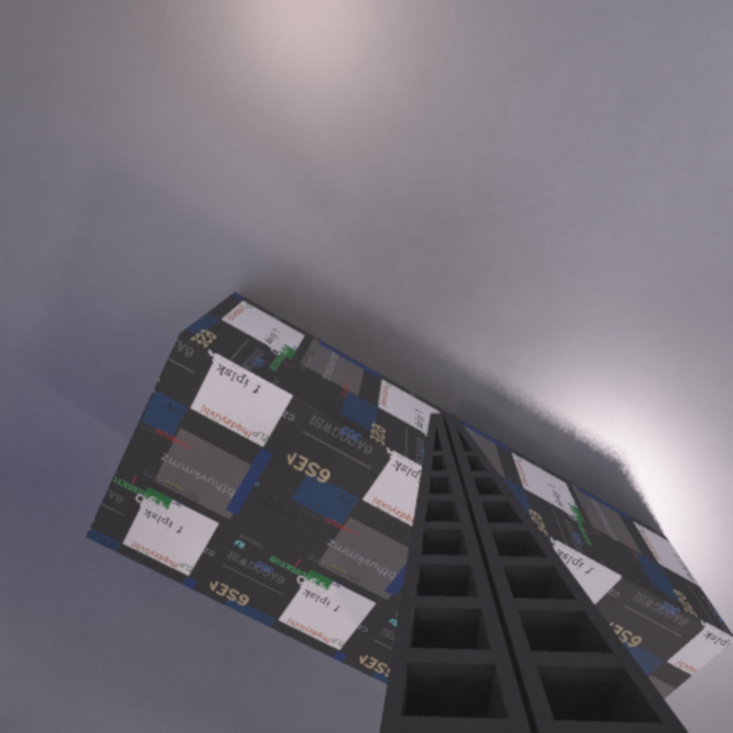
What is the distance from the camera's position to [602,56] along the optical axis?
193mm

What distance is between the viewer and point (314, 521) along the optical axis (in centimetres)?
20.0

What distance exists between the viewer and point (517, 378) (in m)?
0.240

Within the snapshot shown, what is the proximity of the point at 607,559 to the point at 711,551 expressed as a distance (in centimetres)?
9.9

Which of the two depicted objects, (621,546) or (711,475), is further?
(711,475)

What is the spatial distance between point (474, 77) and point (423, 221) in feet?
0.179

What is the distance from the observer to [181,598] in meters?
0.302

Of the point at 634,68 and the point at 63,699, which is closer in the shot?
the point at 634,68

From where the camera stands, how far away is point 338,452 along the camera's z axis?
0.620 ft

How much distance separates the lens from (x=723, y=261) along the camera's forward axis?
21.5 cm

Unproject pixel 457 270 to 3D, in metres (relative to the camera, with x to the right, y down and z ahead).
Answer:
(0.038, -0.040, 0.225)

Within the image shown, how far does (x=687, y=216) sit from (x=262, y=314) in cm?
17.5

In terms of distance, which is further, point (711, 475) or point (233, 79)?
point (711, 475)

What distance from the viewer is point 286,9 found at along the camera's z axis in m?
0.196

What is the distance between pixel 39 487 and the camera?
0.282m

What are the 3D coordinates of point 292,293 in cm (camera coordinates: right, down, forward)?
(-3.2, -3.2, 23.4)

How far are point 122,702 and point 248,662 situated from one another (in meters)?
0.093

